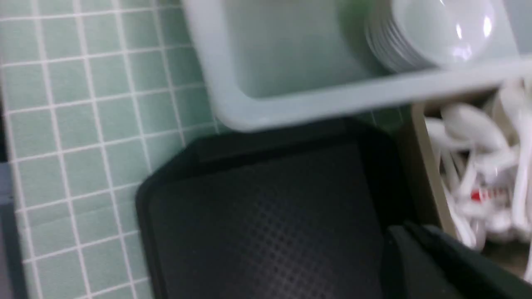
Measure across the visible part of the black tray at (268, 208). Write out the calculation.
True size ≈ 31.5 cm
Edges: (137, 212), (411, 208)
Apparent size = √((411 - 137)² + (212 - 208)²) = 274 px
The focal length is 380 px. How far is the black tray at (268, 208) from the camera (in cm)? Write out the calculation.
Depth = focal length · true size / apparent size = 380 · 31.5 / 274 = 43.7 cm
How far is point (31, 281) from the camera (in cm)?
35.1
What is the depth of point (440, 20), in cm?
44.6
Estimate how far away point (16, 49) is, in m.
0.382
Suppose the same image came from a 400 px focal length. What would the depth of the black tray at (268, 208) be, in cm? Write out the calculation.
Depth = focal length · true size / apparent size = 400 · 31.5 / 274 = 46.0 cm
